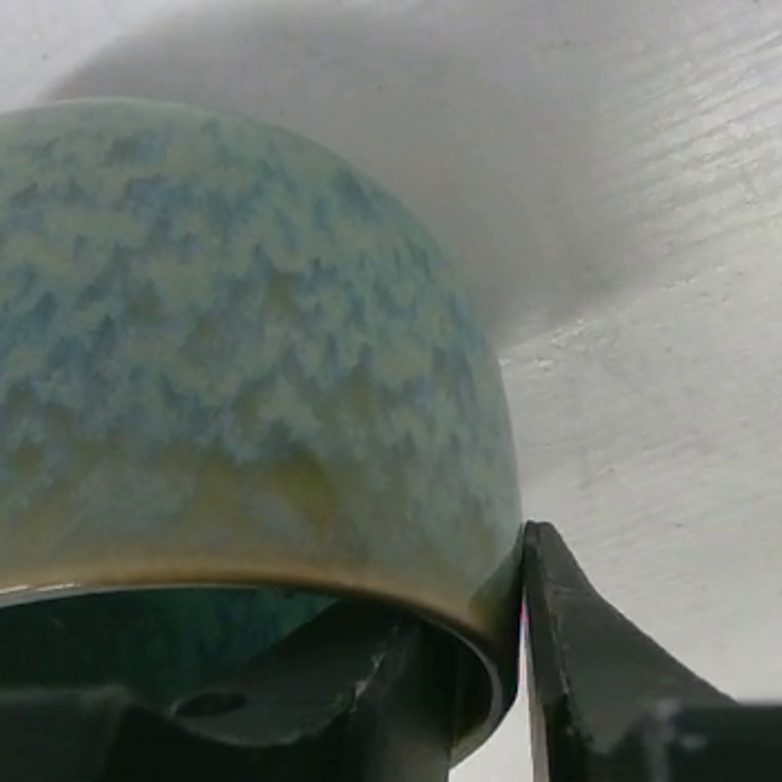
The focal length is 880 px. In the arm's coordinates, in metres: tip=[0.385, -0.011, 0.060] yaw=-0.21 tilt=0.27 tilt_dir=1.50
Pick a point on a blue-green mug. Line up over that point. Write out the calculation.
Blue-green mug: at (147, 361)
Where the gripper would land: (490, 536)
Error right in the picture ≈ -0.031 m
Error up in the picture ≈ 0.055 m
Picture right, in the arm's axes = (cos(yaw), sin(yaw)) = (cos(-0.21), sin(-0.21)) = (0.978, -0.208)
Picture up, in the arm's axes = (-sin(yaw), cos(yaw)) = (0.208, 0.978)
Move = error right * picture right + error up * picture up = -0.031 * (0.978, -0.208) + 0.055 * (0.208, 0.978) = (-0.019, 0.060) m
Goal = tip + move = (0.385, -0.011) + (-0.019, 0.060) = (0.366, 0.049) m
Distance to move = sqrt((-0.019)^2 + 0.060^2) = 0.063 m
Lined up already (within 0.02 m)? 0.063 >= 0.02, so no
